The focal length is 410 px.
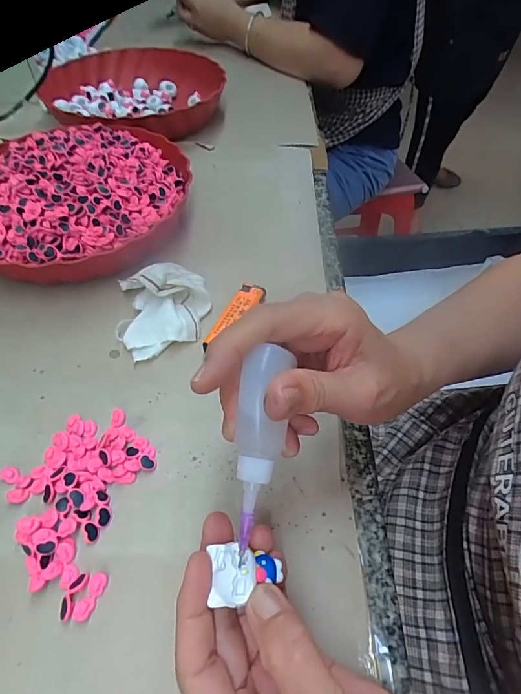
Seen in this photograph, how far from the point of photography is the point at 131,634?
8.77 inches

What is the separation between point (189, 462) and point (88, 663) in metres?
0.117

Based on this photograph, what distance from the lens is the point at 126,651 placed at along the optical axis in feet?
0.718

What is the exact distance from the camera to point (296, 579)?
235mm

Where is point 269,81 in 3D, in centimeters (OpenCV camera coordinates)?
(1.8, -49.8, 77.3)

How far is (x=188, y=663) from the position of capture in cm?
16.7

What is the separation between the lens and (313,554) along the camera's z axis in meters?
0.241

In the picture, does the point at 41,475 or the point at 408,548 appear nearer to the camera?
the point at 41,475

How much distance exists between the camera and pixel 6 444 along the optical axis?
0.960ft

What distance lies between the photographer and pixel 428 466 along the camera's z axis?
33.7cm

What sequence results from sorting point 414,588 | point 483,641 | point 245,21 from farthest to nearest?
point 245,21 > point 414,588 > point 483,641

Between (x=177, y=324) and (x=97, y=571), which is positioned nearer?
(x=97, y=571)

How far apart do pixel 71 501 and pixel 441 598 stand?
0.250 m

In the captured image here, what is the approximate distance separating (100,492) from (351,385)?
176 millimetres

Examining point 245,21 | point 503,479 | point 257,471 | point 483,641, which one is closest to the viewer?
point 257,471

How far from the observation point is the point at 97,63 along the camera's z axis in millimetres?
660

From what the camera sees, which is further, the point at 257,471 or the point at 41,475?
the point at 41,475

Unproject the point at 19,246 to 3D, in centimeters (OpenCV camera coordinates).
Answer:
(-21.6, -9.0, 37.0)

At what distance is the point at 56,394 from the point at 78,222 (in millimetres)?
156

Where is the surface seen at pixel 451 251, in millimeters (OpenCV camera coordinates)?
(322, -162, 695)

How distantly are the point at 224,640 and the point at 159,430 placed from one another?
5.68 inches

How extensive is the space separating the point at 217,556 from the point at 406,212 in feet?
3.592

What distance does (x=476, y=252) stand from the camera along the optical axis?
708 millimetres
